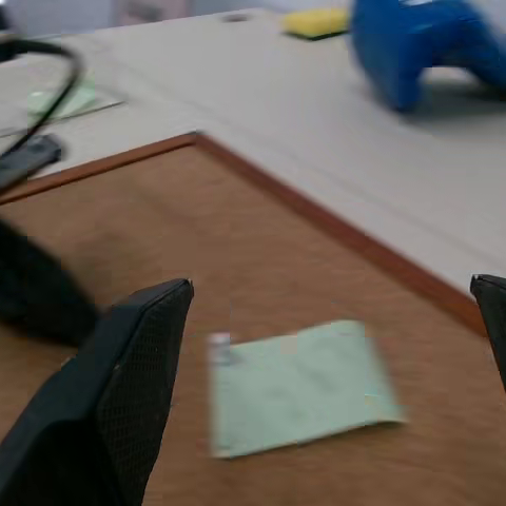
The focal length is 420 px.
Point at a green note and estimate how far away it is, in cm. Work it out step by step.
Position in the image: (312, 384)
Edges: (212, 404), (383, 369)
Span in the image = √((383 - 212)² + (404 - 369)²) = 175 px
True span ≈ 7.2 cm
Distance from the camera = focal length · true span / span in the image = 420 · 7.2 / 175 = 17.3 cm
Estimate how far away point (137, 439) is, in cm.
6.7
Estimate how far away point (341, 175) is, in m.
0.333
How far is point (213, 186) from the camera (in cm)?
29.3
